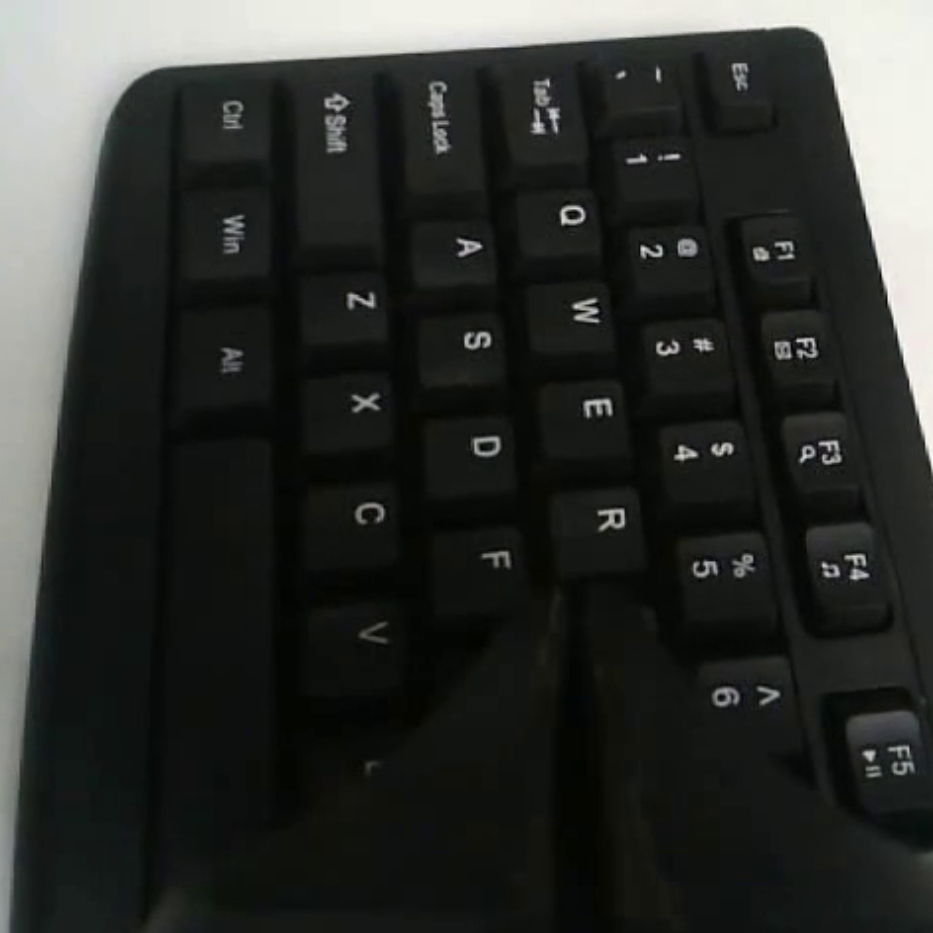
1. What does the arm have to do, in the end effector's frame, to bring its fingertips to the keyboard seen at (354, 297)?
3.6 centimetres left, 3.7 centimetres up, 6.3 centimetres forward
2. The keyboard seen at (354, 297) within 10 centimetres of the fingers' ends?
yes
